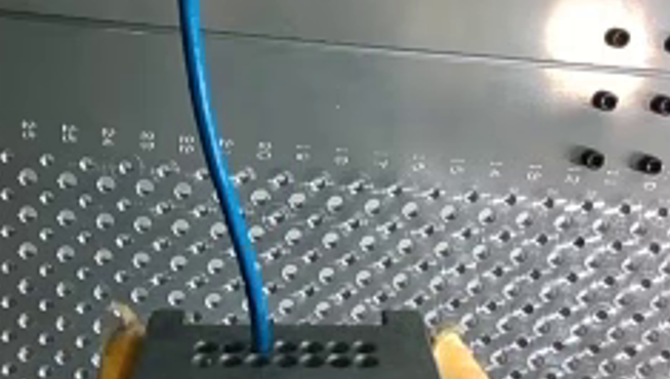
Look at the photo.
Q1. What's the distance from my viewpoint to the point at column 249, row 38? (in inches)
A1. 16.7 inches

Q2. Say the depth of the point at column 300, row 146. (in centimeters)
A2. 43.9 centimeters

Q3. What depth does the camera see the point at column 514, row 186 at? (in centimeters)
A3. 45.4 centimeters

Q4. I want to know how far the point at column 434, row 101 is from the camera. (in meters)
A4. 0.439 meters

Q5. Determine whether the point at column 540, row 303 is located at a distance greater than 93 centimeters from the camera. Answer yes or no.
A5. No

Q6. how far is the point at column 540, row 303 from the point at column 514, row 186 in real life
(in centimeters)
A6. 6.8 centimeters

